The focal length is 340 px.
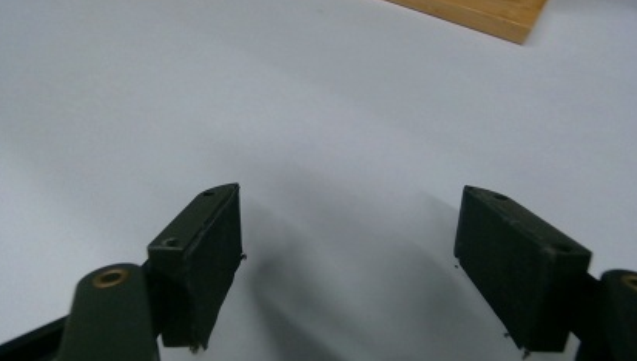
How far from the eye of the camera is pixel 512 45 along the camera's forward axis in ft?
0.58

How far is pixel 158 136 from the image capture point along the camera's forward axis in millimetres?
150

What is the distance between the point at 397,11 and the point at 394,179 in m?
0.12

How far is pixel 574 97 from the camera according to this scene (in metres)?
0.16

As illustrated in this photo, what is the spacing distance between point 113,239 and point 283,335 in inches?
2.87

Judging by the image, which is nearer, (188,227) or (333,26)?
(188,227)

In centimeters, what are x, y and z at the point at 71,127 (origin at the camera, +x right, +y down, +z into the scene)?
(-11.5, -2.5, 15.4)

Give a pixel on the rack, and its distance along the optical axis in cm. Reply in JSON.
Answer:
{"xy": [485, 16], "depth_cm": 17.7}

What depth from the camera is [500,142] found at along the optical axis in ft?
0.47

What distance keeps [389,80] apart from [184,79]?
0.10 metres

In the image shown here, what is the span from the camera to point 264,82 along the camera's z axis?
0.17 meters

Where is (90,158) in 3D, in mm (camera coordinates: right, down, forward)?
(-99, -10, 144)

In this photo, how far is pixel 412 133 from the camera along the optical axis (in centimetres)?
14.7

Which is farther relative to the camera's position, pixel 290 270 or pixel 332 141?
pixel 332 141

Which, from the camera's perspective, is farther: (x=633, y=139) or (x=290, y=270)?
(x=633, y=139)

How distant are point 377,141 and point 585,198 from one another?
0.08 meters

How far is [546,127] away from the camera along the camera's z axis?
0.482 ft

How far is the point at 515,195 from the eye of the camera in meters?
0.13
